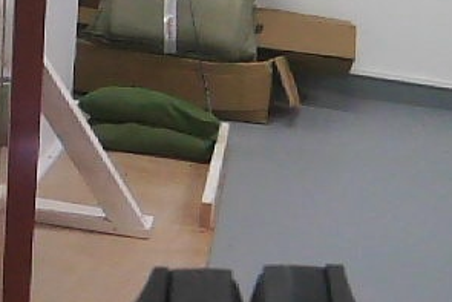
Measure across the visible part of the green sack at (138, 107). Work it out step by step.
Real size ≈ 45.6 cm
Opposite edges: (82, 99), (218, 120)
Apparent size = √((218 - 82)² + (120 - 99)²) = 138 px
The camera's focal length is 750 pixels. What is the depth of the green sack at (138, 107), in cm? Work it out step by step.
Depth = focal length × real size / apparent size = 750 × 45.6 / 138 = 247.8 cm
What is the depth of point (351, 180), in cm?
260.4
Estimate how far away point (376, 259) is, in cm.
210.2
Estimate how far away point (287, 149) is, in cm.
279.2
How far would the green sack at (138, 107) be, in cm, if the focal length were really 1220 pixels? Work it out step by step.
Depth = focal length × real size / apparent size = 1220 × 45.6 / 138 = 403.1 cm
